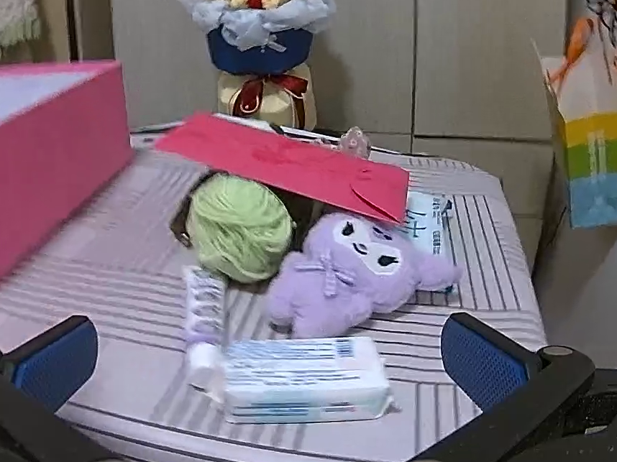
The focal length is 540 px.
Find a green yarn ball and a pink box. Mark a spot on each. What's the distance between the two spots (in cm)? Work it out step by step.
Green yarn ball: pixel (239, 228), depth ≈ 32.8 cm
Pink box: pixel (28, 137), depth ≈ 38.2 cm
Difference across the image ≈ 17.9 cm
Depth difference = 38.2 - 32.8 = 5.4 cm
Straight-line distance = sqrt(difference across the image^2 + depth difference^2) = sqrt(17.9^2 + 5.4^2) = 18.7 cm
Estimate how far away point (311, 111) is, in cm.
103.4
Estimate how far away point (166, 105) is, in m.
1.24
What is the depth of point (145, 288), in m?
0.36
